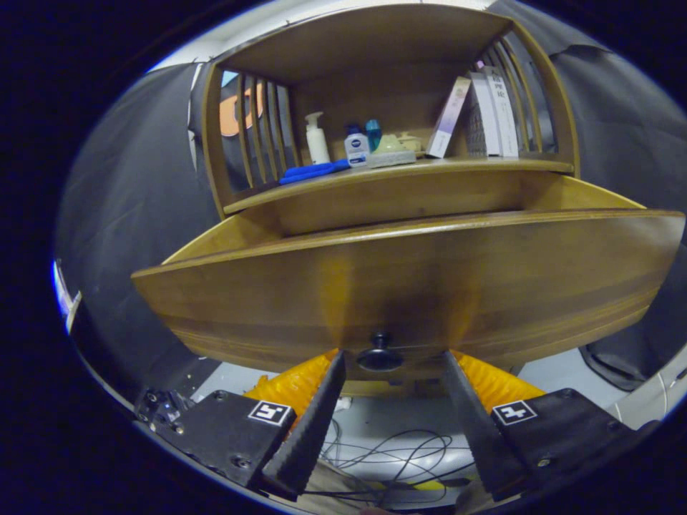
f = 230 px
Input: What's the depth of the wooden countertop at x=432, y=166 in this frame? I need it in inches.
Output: Its depth is about 9.5 inches.
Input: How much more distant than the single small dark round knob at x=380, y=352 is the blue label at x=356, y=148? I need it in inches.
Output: Close to 16.1 inches.
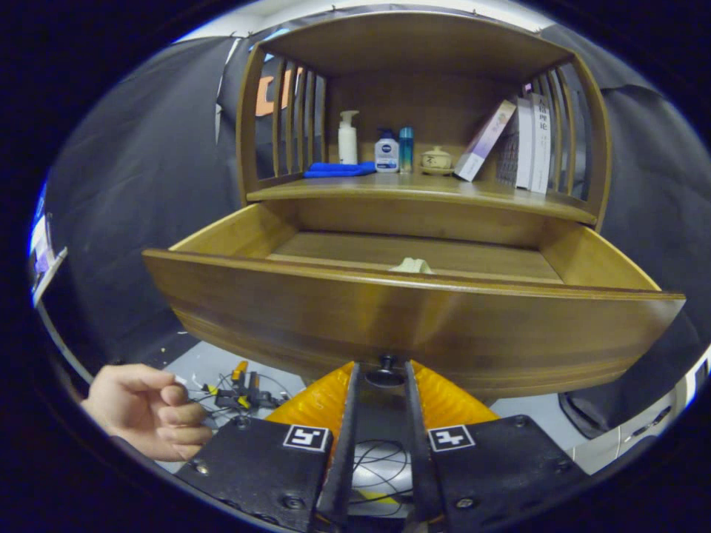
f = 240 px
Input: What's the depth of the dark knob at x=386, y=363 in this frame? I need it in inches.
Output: Its depth is about 5.5 inches.
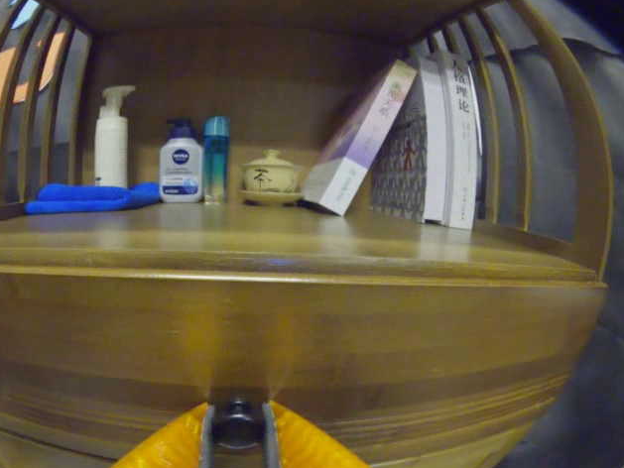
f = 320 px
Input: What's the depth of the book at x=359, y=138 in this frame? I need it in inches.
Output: Its depth is about 13.1 inches.
